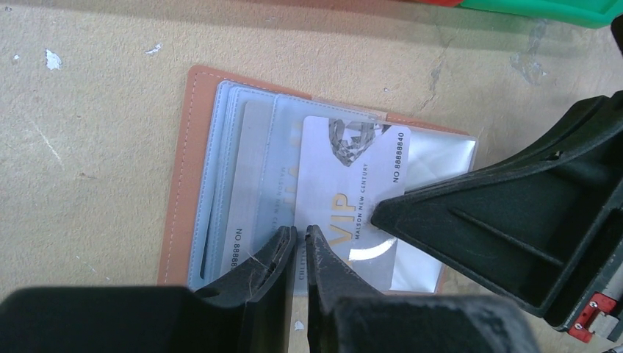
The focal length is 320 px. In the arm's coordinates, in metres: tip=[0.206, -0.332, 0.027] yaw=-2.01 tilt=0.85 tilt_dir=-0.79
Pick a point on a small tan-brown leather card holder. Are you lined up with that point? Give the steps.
Small tan-brown leather card holder: at (178, 191)
Where the gripper would land if lowered straight down: (289, 226)
Offset right in the image ≈ -0.052 m
Offset up in the image ≈ 0.020 m
Image right, in the arm's axes = (cos(yaw), sin(yaw)) = (cos(-2.01), sin(-2.01)) = (-0.425, -0.905)
Image up, in the arm's axes = (-sin(yaw), cos(yaw)) = (0.905, -0.425)
Move = offset right × image right + offset up × image up = -0.052 × (-0.425, -0.905) + 0.020 × (0.905, -0.425) = (0.040, 0.039) m
New position = tip + move = (0.206, -0.332) + (0.040, 0.039) = (0.246, -0.293) m
Distance to move = √(0.040² + 0.039²) = 0.056 m
Lined up (within 0.02 m)? 0.056 ≥ 0.02, so no
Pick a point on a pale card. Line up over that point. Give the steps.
Pale card: at (253, 177)
Where the gripper would land if lowered straight down: (289, 226)
Offset right in the image ≈ -0.021 m
Offset up in the image ≈ 0.026 m
Image right, in the arm's axes = (cos(yaw), sin(yaw)) = (cos(-2.01), sin(-2.01)) = (-0.425, -0.905)
Image up, in the arm's axes = (-sin(yaw), cos(yaw)) = (0.905, -0.425)
Move = offset right × image right + offset up × image up = -0.021 × (-0.425, -0.905) + 0.026 × (0.905, -0.425) = (0.032, 0.008) m
New position = tip + move = (0.206, -0.332) + (0.032, 0.008) = (0.238, -0.324) m
Distance to move = √(0.032² + 0.008²) = 0.033 m
Lined up before the move (within 0.02 m)? 0.033 ≥ 0.02, so no
